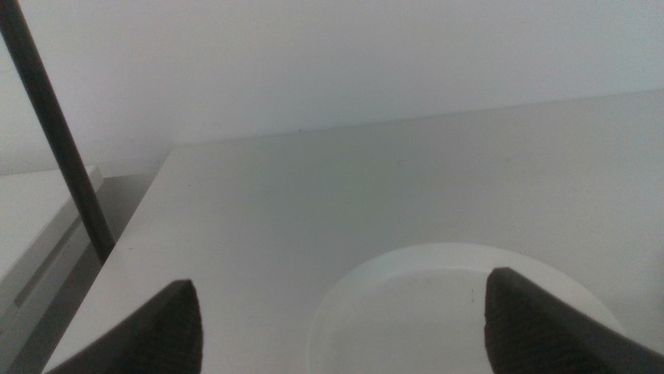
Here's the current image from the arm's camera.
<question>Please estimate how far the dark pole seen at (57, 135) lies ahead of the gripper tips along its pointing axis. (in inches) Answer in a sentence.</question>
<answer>Ignoring sideways offset, the dark pole seen at (57, 135) is ahead of the fingertips along the tool axis by 11.5 in.</answer>
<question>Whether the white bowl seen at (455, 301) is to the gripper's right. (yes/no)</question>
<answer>yes</answer>
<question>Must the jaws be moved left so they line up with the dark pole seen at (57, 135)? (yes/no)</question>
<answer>yes</answer>
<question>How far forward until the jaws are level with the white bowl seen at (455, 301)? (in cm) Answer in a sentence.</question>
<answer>Moving straight along its axis, the tool tip reaches the level of the white bowl seen at (455, 301) after 17.7 cm.</answer>
